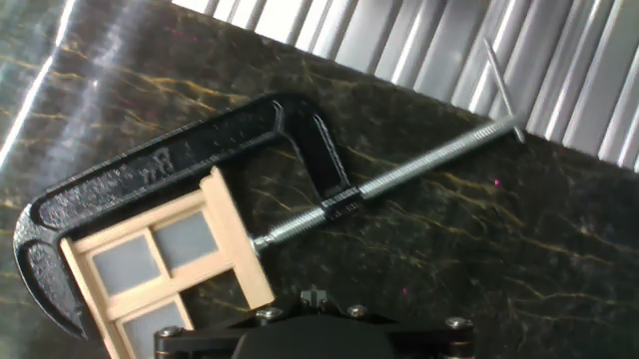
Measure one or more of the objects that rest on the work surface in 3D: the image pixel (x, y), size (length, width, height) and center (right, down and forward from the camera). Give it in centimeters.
- black metal c-clamp: [132, 182]; [28.9, 12.4, 2.3]; [-12.2, 2.1, 40.1] cm

